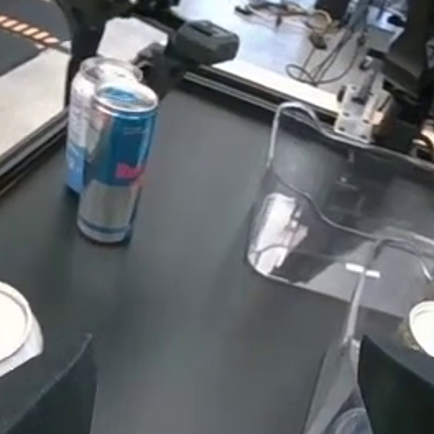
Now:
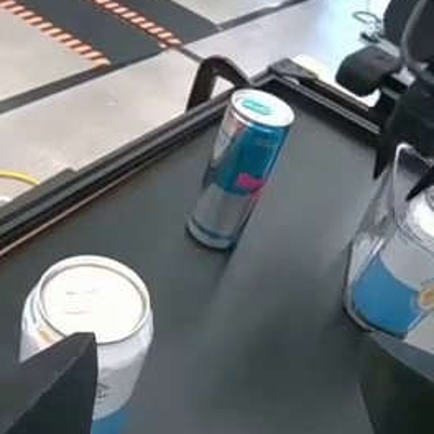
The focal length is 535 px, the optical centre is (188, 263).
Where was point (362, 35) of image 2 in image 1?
[236, 9]
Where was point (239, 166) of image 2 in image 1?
[114, 158]
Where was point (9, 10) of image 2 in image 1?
out of view
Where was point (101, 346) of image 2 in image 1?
out of view
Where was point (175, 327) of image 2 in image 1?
[81, 331]
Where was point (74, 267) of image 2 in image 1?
out of view
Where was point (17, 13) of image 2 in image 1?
out of view
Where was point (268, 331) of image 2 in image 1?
[176, 315]
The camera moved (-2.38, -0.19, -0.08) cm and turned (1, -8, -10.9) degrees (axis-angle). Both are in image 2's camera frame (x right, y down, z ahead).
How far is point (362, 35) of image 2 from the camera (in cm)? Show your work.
Match in image 1: (236, 9)
Lens distortion: small
With the camera's turn undone = (236, 9) rotated by (-1, 8, 10.9) degrees = (359, 34)
Parallax in x = 359 − 362 = -3 px, too small to triangulate
Depth by eye ≈ 372.8 cm
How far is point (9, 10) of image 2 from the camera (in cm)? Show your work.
Match in image 1: out of view, so can't triangulate
Depth by eye ≈ 265.2 cm
